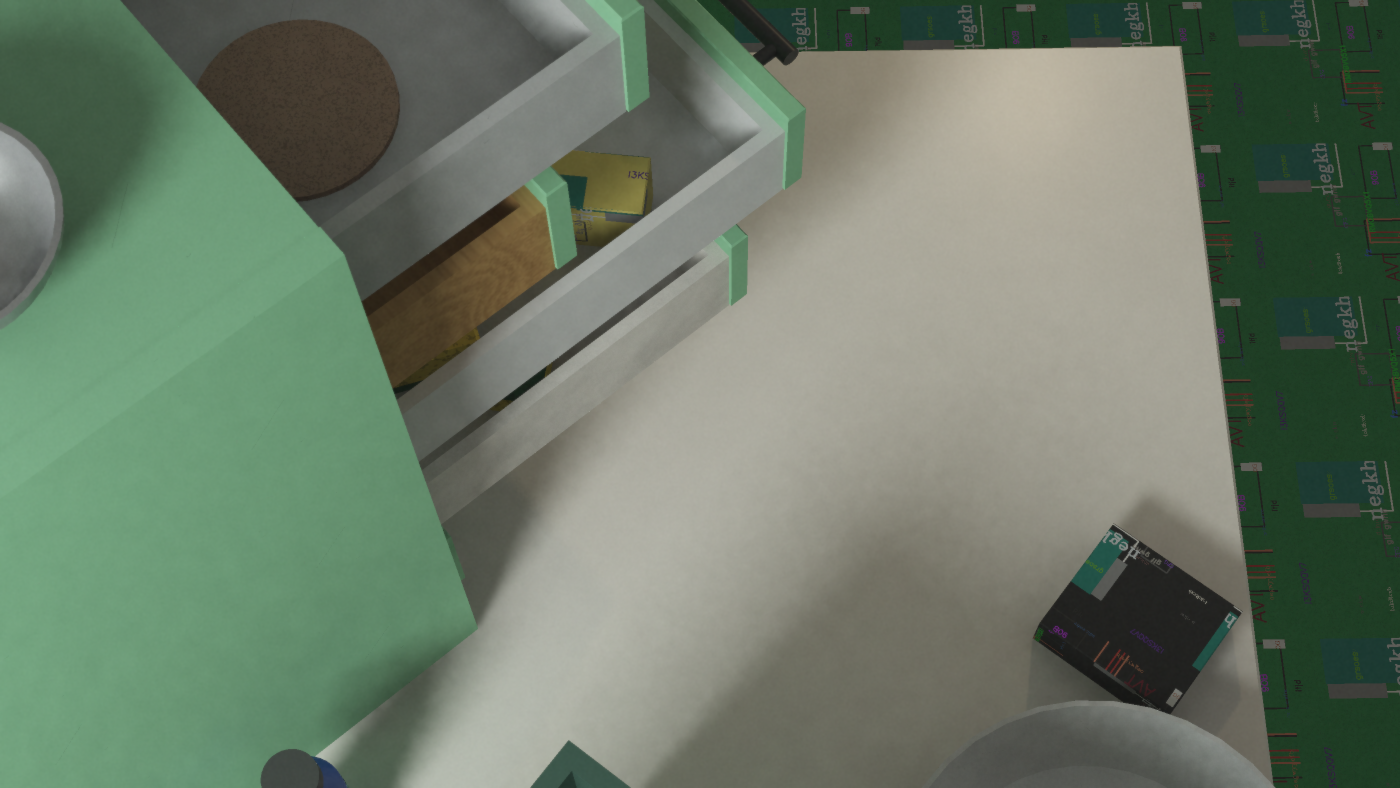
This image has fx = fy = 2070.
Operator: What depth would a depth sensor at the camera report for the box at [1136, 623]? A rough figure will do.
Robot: 1193 millimeters
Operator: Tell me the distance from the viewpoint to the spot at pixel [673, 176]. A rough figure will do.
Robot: 1121 millimeters
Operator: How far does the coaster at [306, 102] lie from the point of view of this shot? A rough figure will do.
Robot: 925 millimeters
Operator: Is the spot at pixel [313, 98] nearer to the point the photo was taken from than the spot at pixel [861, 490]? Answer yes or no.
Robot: yes
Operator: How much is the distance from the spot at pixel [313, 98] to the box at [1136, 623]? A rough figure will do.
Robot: 566 millimeters
